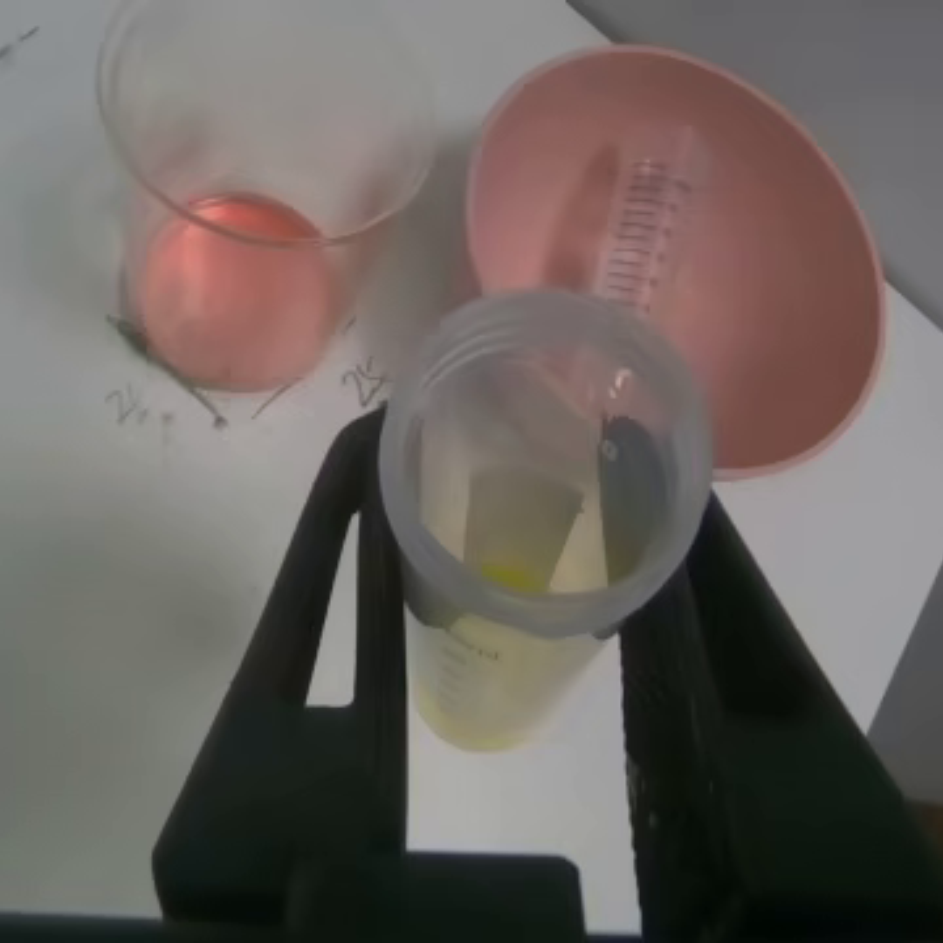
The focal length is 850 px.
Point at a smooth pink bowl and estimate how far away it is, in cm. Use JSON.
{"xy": [768, 313], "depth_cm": 31.9}
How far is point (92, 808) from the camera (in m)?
0.245
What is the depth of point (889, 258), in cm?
38.3
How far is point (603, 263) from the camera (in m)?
0.307
